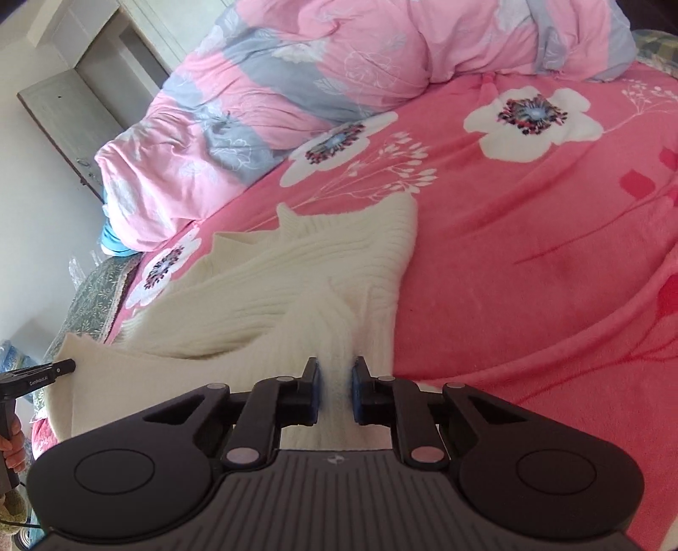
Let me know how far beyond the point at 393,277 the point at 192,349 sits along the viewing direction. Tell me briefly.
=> 4.1 centimetres farther.
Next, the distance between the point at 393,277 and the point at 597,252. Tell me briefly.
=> I get 17.8 centimetres.
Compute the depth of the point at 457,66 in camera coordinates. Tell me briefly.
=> I'd say 50.1 centimetres.
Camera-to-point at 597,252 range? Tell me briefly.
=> It's 19.0 centimetres away.
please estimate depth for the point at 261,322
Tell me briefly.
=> The depth is 26.8 centimetres.
